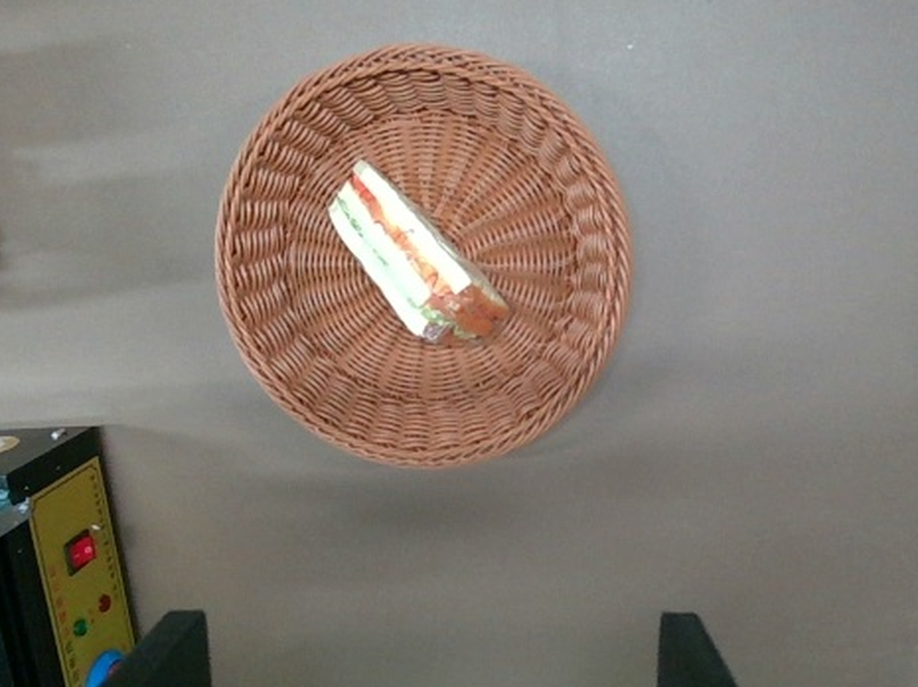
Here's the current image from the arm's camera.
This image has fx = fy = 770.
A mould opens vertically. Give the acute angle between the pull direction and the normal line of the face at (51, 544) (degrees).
88°
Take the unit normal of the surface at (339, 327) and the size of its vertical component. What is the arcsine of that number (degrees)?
86°
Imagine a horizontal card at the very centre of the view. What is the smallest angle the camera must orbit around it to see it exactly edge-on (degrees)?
78°
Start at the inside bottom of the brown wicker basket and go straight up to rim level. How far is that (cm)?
4.4 cm
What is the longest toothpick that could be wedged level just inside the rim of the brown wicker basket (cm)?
27.4 cm
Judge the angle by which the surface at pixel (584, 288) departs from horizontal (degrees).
52°
